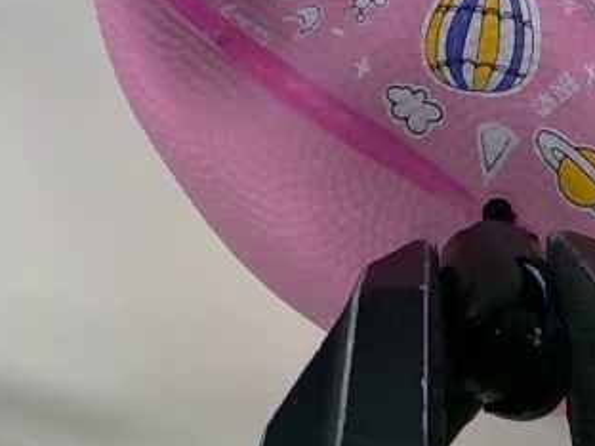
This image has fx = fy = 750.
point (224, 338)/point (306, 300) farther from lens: Point (224, 338).
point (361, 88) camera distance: 12 cm.
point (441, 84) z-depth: 12 cm.
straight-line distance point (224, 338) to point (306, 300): 5 cm.
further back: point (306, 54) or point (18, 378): Point (18, 378).
